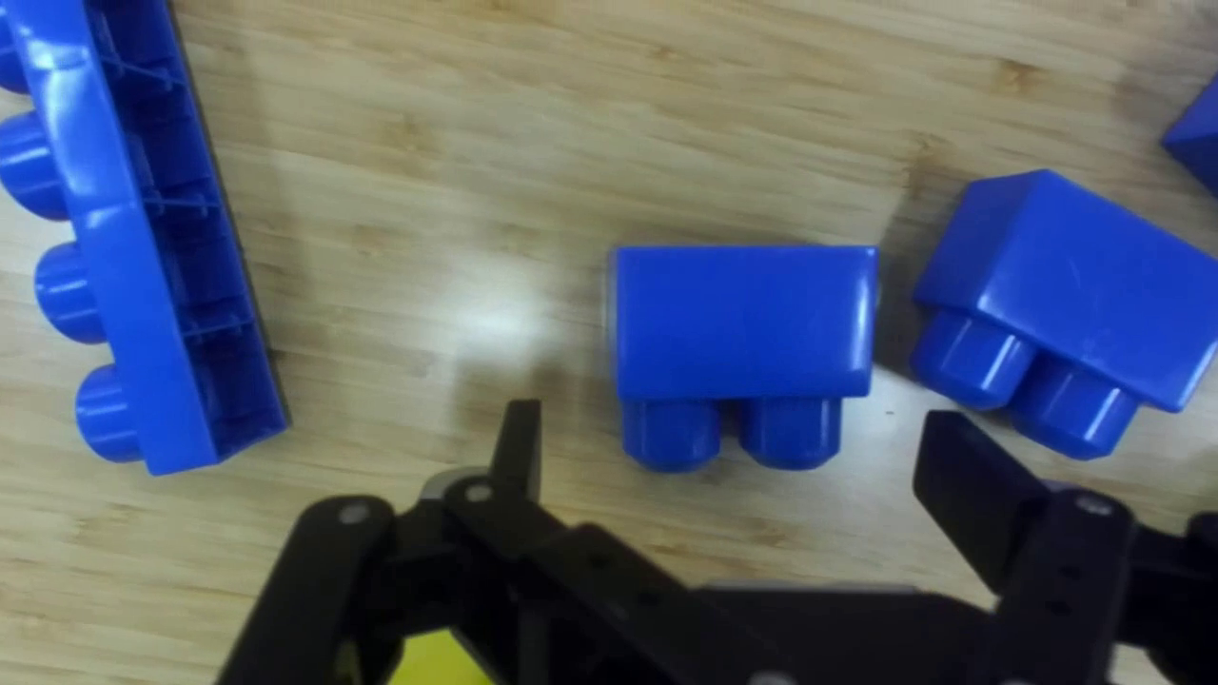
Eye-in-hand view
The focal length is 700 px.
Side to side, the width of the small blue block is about 6 centimeters.
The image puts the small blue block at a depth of 16 centimeters.
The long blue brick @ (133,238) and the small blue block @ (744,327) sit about 14 centimeters from each other.
